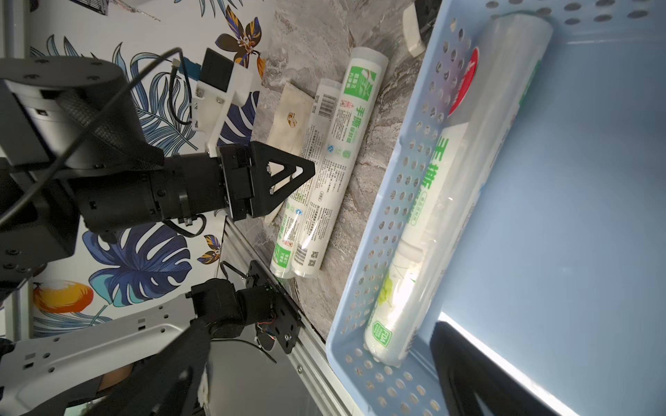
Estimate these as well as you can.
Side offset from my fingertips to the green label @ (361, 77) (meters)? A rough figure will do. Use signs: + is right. +0.05
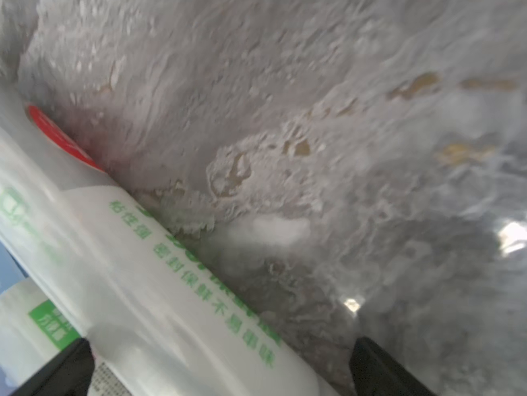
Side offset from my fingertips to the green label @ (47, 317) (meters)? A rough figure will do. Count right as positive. -0.08
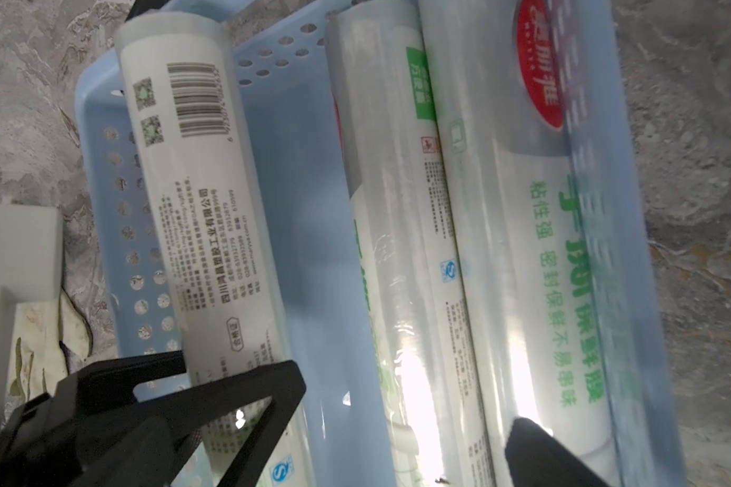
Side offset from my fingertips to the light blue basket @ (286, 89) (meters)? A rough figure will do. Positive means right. -0.04
